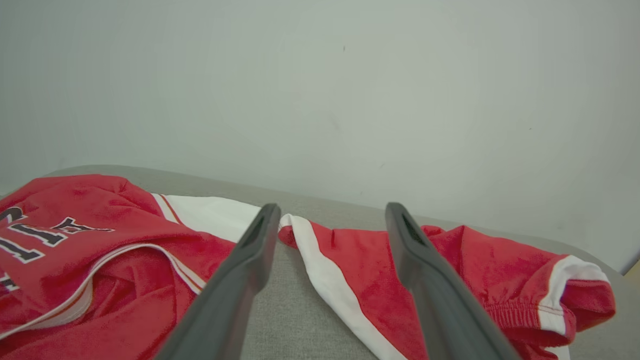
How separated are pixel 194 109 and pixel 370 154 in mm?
422

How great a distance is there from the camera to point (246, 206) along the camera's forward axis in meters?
0.31

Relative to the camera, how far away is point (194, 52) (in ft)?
1.75

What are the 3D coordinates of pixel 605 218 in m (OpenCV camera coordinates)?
(1.005, 0.137, 0.884)

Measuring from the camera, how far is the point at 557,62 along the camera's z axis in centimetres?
61.9

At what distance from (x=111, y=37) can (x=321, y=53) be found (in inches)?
16.29

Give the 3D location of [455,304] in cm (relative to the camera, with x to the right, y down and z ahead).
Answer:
(3.1, 2.9, 6.1)

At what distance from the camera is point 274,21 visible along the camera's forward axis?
0.52 meters

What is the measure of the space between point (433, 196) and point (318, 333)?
0.64m

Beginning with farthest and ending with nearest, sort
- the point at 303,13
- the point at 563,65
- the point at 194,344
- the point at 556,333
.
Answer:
the point at 563,65, the point at 303,13, the point at 556,333, the point at 194,344

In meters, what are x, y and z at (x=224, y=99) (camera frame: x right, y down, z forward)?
(-0.207, -0.174, 0.578)

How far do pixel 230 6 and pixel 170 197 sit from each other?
0.41 metres

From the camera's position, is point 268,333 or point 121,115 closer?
point 268,333

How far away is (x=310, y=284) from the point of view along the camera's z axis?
252mm

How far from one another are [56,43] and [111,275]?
0.60 meters

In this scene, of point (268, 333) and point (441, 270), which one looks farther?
point (268, 333)

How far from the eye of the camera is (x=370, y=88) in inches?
23.71

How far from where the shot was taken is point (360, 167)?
0.69 meters

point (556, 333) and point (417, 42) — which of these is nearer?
point (556, 333)

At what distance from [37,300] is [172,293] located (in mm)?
72

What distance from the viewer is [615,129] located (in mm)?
723

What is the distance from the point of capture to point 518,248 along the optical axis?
0.23m

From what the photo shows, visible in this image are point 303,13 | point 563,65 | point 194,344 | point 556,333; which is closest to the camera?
point 194,344
